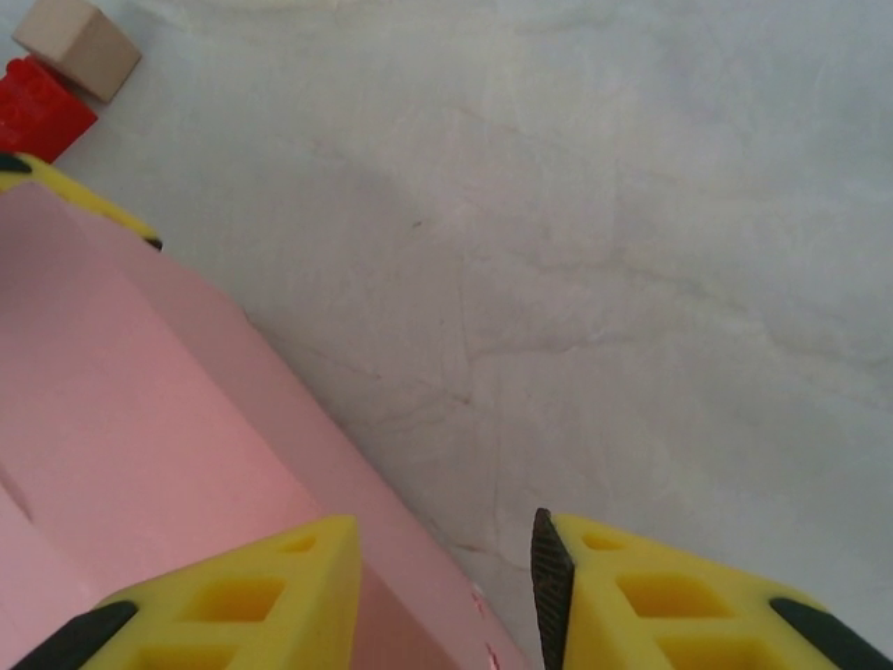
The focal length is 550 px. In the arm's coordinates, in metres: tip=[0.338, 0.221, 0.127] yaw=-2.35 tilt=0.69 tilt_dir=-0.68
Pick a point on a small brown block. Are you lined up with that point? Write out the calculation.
Small brown block: pixel (70, 34)
Spot straight below the gripper: (474, 500)
Error right in the picture ≈ -0.166 m
Error up in the picture ≈ 0.193 m
Picture right, in the arm's axes = (cos(yaw), sin(yaw)) = (cos(-2.35), sin(-2.35)) = (-0.703, -0.711)
Picture up, in the arm's axes = (-sin(yaw), cos(yaw)) = (0.711, -0.703)
Move = error right × picture right + error up × picture up = -0.166 × (-0.703, -0.711) + 0.193 × (0.711, -0.703) = (0.254, -0.018) m
Goal = tip + move = (0.338, 0.221) + (0.254, -0.018) = (0.592, 0.203) m
Length of the move = √(0.254² + (-0.018)²) = 0.255 m
Lined up (within 0.02 m)? 0.255 ≥ 0.02, so no
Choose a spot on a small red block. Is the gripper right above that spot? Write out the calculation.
Small red block: pixel (42, 117)
Spot straight below the gripper: (474, 500)
Error right in the picture ≈ -0.185 m
Error up in the picture ≈ 0.164 m
Picture right, in the arm's axes = (cos(yaw), sin(yaw)) = (cos(-2.35), sin(-2.35)) = (-0.703, -0.711)
Picture up, in the arm's axes = (-sin(yaw), cos(yaw)) = (0.711, -0.703)
Move = error right × picture right + error up × picture up = -0.185 × (-0.703, -0.711) + 0.164 × (0.711, -0.703) = (0.247, 0.016) m
Goal = tip + move = (0.338, 0.221) + (0.247, 0.016) = (0.585, 0.237) m
Length of the move = √(0.247² + 0.016²) = 0.248 m
Lined up (within 0.02 m)? 0.248 ≥ 0.02, so no
